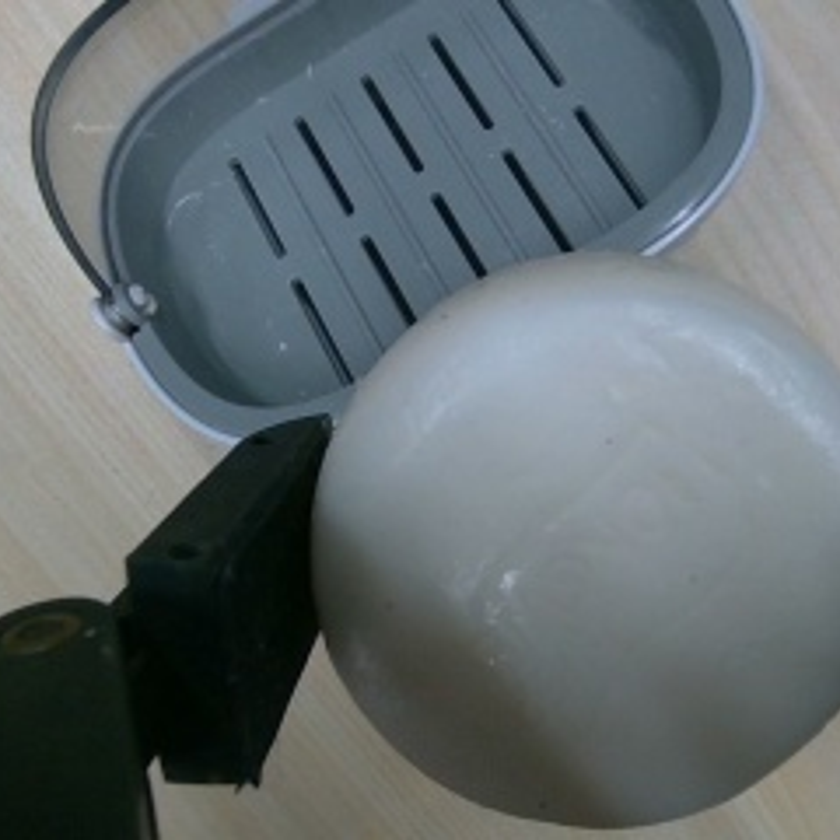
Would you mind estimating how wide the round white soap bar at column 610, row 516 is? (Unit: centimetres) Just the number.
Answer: 6.2
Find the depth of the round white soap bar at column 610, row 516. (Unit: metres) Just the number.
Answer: 0.076
